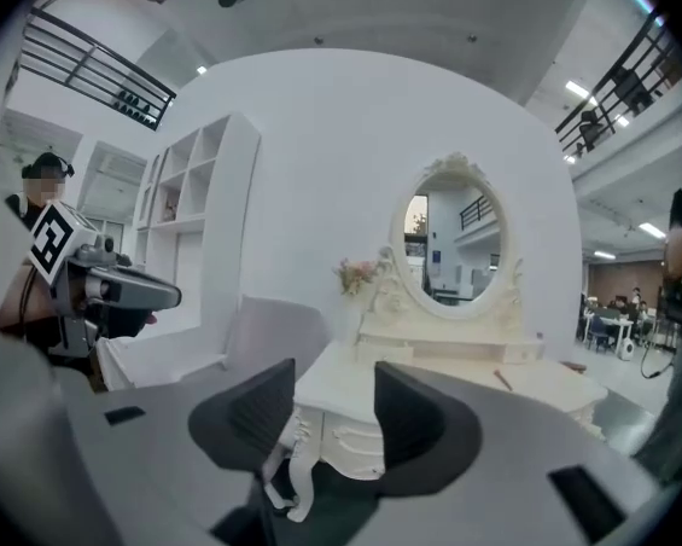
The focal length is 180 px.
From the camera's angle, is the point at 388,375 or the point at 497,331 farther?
the point at 497,331

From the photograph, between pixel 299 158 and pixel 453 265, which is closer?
pixel 453 265

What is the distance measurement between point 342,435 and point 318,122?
4.406 feet

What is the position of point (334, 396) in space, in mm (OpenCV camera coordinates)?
(-12, 295, 384)

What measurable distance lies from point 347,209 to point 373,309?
461 mm

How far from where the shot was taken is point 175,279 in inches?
41.41

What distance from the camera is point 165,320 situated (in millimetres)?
645

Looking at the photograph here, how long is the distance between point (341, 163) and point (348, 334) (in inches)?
31.21

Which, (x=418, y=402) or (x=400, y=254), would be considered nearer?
(x=418, y=402)

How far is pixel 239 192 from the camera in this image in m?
0.870

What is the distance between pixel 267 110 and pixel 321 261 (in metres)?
1.144

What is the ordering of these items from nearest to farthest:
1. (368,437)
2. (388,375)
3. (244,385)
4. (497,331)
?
(244,385)
(388,375)
(368,437)
(497,331)

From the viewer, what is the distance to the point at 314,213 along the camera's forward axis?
2.766 ft

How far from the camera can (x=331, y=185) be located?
827 millimetres

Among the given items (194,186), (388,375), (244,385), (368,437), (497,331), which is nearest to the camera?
(244,385)

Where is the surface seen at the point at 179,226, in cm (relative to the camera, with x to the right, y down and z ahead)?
(-95.6, -27.7, 83.8)

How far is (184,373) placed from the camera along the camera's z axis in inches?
22.00

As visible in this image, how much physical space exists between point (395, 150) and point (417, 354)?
89.5 centimetres

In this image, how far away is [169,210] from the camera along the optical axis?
3.065ft

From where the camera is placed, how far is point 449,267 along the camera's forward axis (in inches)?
28.48

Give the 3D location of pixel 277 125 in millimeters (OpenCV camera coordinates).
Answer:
(-394, -932, 916)

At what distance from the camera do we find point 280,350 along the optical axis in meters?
0.767

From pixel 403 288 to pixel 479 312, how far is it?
0.336m
